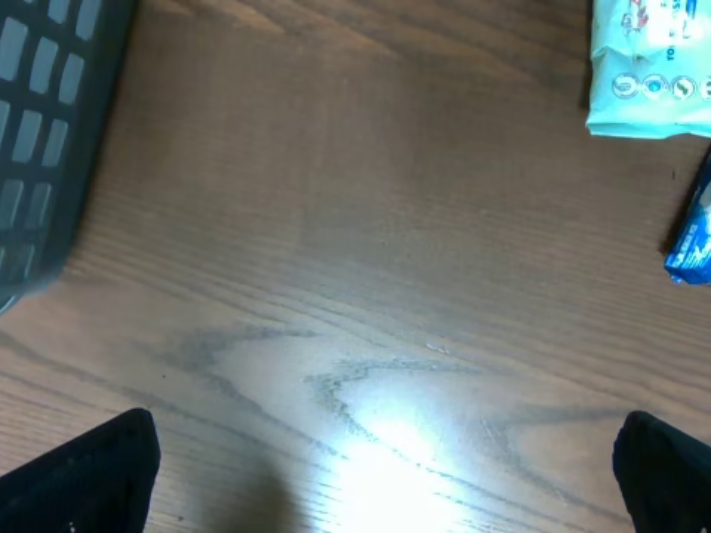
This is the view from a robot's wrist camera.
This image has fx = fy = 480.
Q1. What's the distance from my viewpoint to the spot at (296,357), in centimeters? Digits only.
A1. 31.5

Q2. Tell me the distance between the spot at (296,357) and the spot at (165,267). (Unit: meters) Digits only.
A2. 0.104

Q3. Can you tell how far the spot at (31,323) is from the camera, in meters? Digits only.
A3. 0.330

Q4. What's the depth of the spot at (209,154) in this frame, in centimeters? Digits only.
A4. 31.3

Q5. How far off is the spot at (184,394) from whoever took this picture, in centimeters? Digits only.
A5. 32.3

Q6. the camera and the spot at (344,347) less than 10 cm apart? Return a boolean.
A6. False

